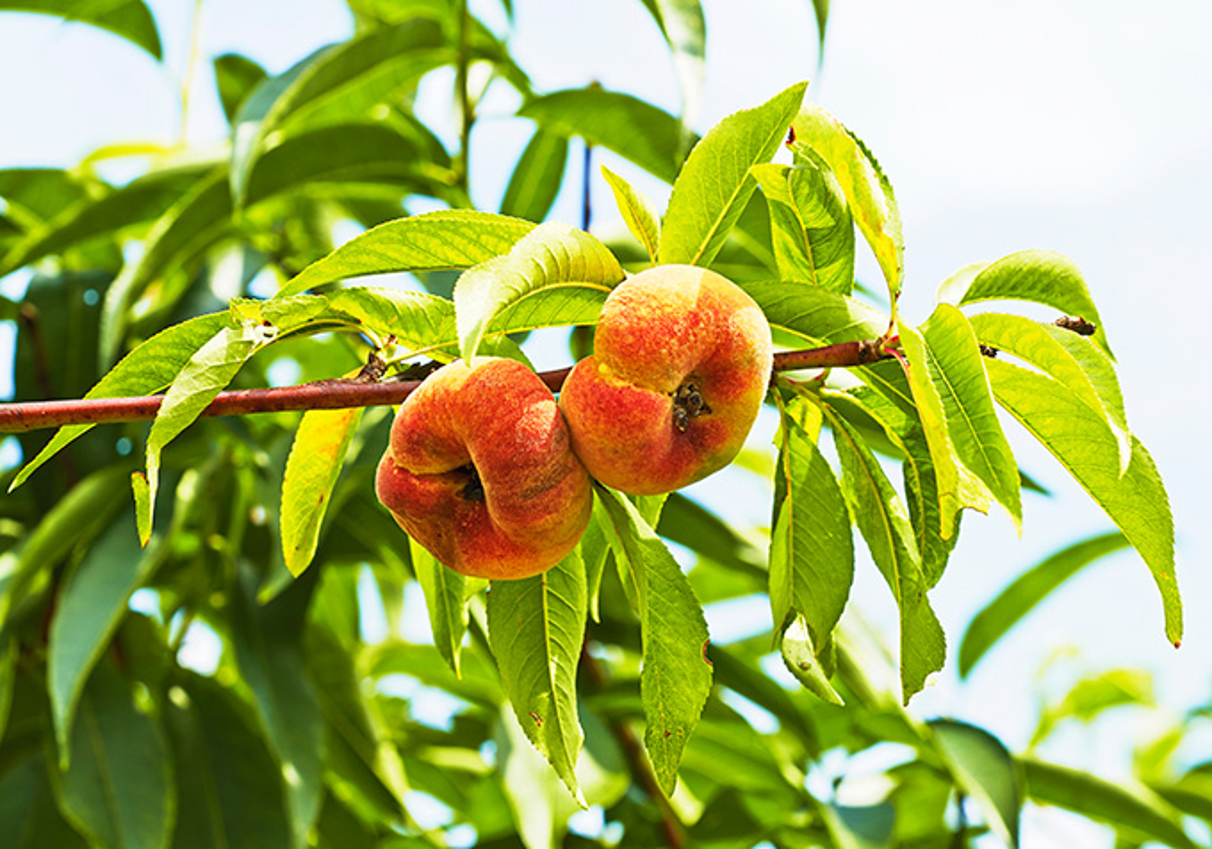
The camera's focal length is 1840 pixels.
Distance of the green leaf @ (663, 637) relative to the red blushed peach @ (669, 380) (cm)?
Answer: 8.6 cm
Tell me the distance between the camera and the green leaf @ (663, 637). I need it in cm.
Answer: 51.7 cm
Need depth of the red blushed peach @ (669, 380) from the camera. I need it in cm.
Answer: 46.8 cm
